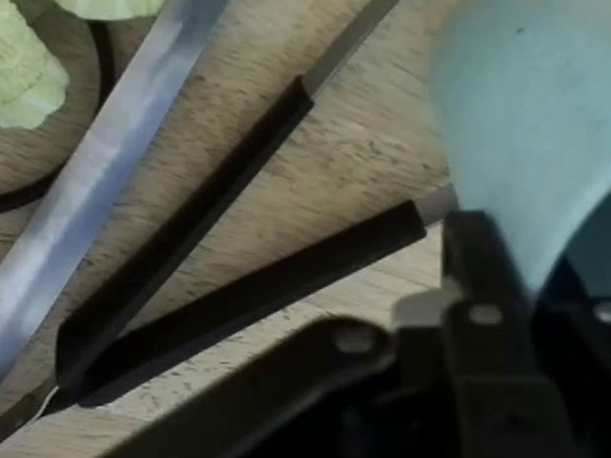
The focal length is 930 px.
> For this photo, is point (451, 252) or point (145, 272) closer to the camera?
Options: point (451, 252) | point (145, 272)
point (451, 252)
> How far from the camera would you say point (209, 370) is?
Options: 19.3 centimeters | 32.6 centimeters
32.6 centimeters
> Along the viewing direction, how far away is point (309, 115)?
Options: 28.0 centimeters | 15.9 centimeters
28.0 centimeters
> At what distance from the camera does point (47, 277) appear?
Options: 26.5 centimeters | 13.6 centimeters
26.5 centimeters
